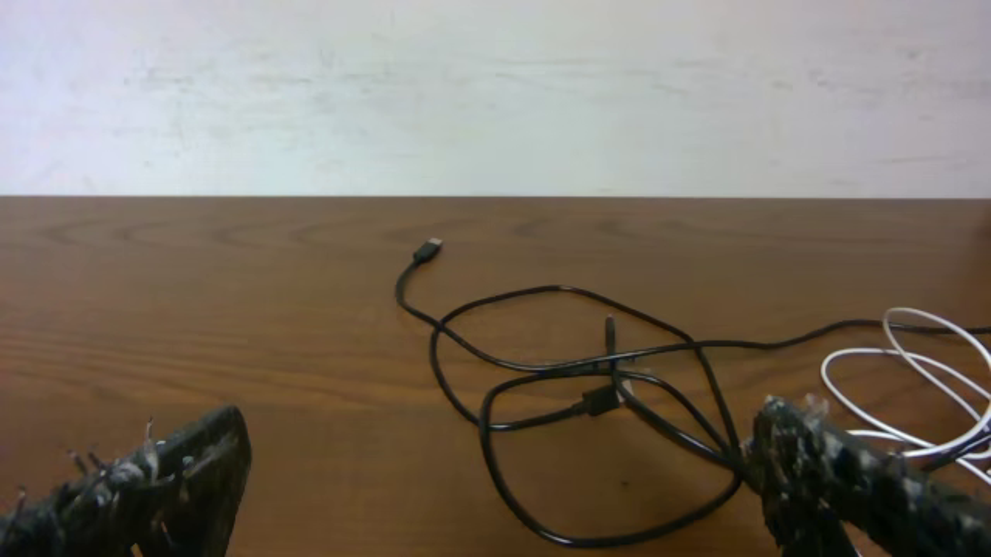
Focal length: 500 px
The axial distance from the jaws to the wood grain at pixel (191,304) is 31 cm.
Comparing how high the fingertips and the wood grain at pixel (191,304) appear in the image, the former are lower.
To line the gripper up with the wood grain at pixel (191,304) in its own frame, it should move 26 cm to the left and 13 cm down.
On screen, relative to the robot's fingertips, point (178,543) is lower.
